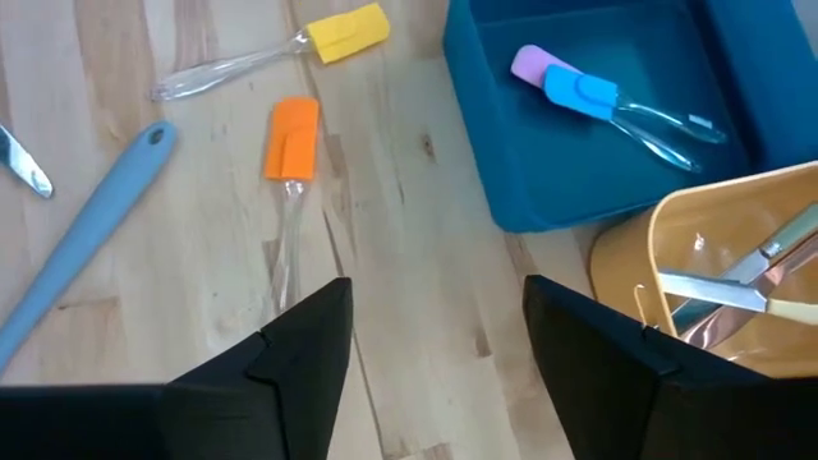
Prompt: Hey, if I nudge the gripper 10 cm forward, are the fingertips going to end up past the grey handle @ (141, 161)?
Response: no

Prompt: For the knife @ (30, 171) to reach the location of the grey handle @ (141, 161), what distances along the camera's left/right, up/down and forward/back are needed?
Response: right 6.6 cm, up 0.7 cm, forward 0.4 cm

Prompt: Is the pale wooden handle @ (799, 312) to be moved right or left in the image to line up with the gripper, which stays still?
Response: left

